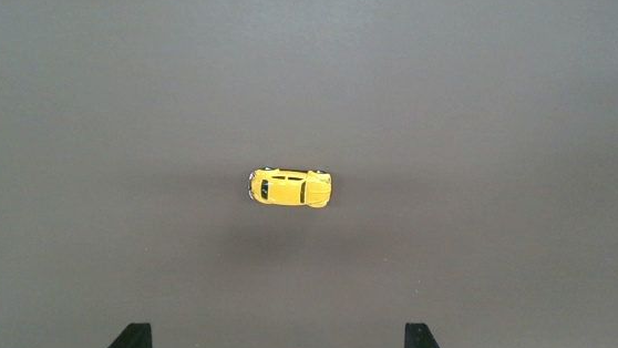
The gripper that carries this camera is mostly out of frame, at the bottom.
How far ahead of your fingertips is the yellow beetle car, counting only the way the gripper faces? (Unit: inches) 15
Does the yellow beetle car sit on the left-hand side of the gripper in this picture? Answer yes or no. yes
